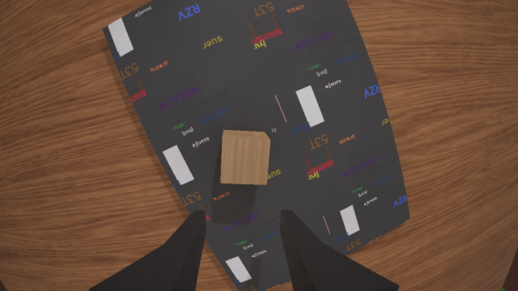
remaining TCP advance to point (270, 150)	0.04 metres
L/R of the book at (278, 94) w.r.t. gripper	right
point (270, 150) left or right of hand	right
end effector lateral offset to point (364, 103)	0.09 metres to the right
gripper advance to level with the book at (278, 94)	0.04 metres
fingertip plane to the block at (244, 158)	0.01 metres
